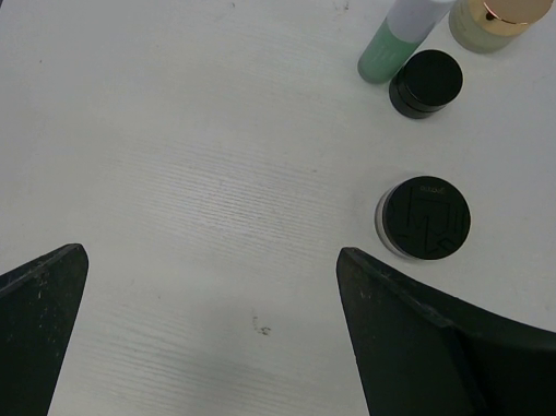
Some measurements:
Query: If I'm looking into the lens and want the tan jar near column 499, row 4 moved next to the green bottle near column 406, row 25, do I move it to my left or right?
Result: right
Query: To move the tan jar near column 499, row 4 to the centre of the picture, should it be slid right or left?
Result: left
Query: Suppose a check flags an error unless the green bottle near column 406, row 25 sits right of the gripper from the camera's view. Would the check pass?
Result: yes
